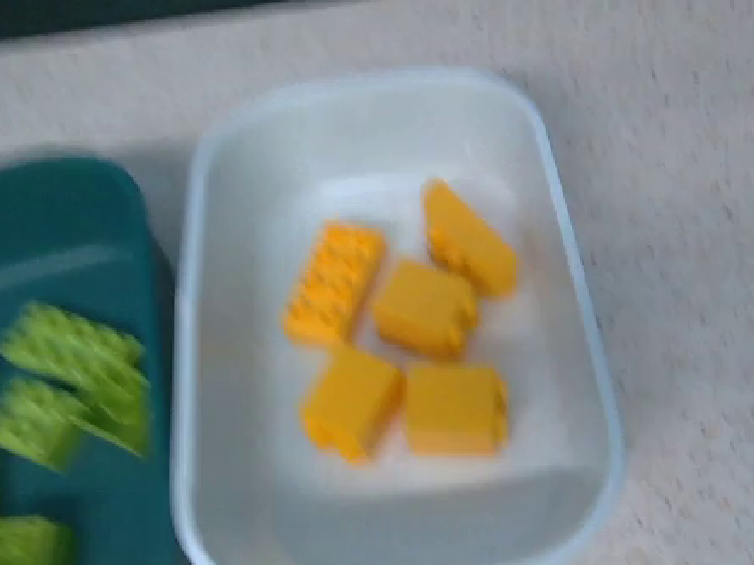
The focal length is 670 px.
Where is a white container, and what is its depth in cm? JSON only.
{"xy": [295, 531], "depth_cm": 29.2}
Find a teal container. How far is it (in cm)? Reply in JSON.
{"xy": [53, 230], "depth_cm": 33.6}
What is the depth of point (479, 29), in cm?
43.4
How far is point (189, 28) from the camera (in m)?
0.45
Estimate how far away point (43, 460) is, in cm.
29.5
